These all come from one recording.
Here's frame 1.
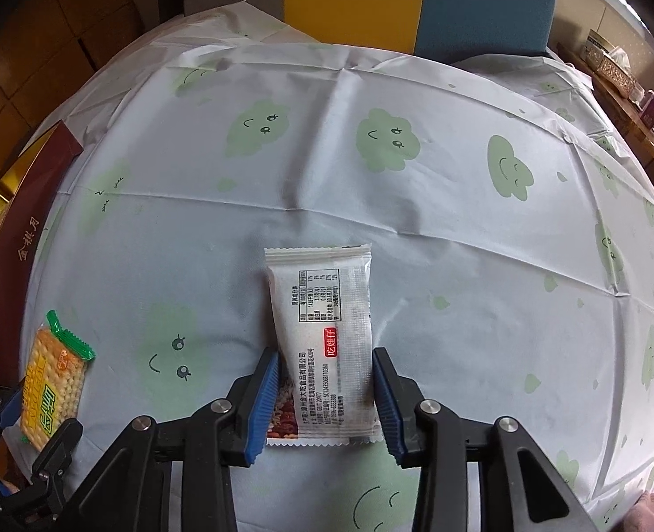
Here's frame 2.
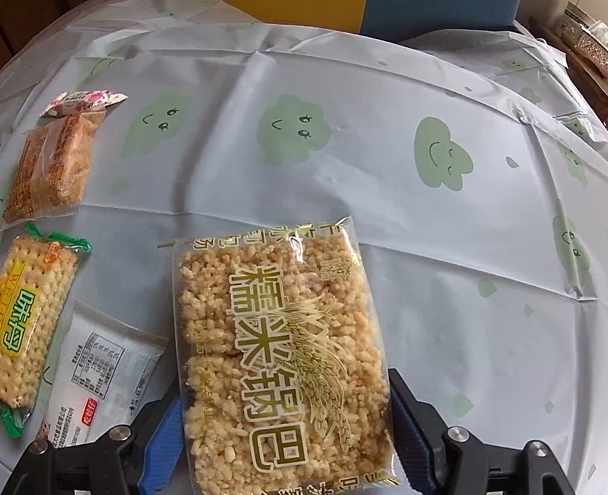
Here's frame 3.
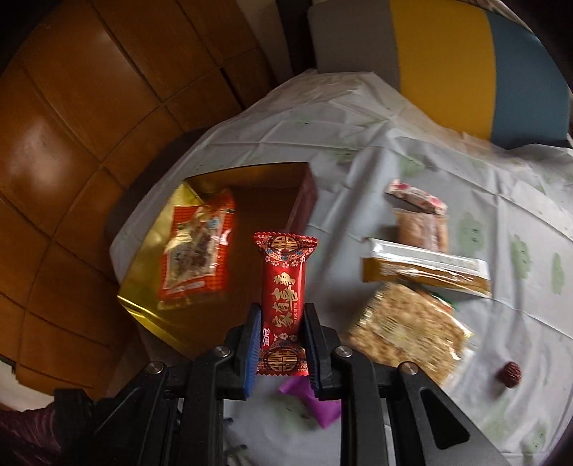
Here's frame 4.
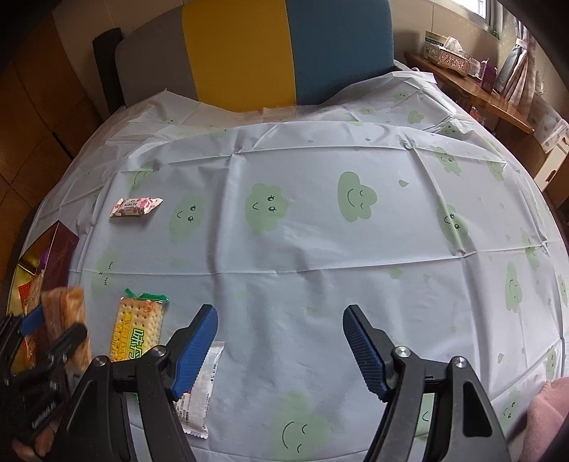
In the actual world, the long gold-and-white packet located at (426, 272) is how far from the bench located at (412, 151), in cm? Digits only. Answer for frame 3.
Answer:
22.9
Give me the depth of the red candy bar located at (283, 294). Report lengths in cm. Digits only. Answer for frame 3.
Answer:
11.2
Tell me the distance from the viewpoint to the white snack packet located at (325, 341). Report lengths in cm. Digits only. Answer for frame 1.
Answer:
11.2
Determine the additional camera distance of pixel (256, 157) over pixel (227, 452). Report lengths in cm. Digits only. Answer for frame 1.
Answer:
10.5
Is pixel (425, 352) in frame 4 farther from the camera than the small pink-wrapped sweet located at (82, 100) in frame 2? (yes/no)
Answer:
no
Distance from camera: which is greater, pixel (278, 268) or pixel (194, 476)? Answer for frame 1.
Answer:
pixel (278, 268)
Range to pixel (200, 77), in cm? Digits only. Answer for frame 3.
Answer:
79.3
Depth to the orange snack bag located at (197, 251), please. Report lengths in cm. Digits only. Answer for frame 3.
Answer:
31.0
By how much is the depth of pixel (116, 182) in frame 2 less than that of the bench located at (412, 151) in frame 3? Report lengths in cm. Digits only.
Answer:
13.1
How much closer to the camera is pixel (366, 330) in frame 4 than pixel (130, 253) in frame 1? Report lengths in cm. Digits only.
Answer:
5.2
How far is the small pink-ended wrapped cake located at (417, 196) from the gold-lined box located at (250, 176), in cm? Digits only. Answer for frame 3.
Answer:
25.2
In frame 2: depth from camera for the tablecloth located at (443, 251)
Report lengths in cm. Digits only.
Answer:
14.9
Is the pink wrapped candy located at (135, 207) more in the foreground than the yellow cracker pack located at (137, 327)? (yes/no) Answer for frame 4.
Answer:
no
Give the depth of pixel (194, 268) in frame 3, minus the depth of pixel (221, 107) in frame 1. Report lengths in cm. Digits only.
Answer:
10.6
